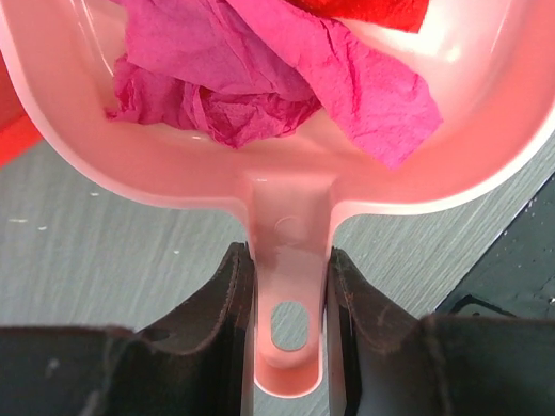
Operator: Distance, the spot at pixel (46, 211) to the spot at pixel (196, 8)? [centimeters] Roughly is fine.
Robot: 27 cm
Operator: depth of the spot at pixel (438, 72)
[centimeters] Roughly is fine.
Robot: 12 cm
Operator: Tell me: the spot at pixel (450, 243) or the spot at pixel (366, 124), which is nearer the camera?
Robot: the spot at pixel (366, 124)
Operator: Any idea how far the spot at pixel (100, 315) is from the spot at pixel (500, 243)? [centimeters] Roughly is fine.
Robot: 33 cm
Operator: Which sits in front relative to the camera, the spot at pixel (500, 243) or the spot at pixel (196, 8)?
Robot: the spot at pixel (196, 8)
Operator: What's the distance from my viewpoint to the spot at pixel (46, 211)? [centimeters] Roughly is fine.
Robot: 32 cm
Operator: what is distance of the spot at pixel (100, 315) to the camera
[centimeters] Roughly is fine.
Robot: 37 cm
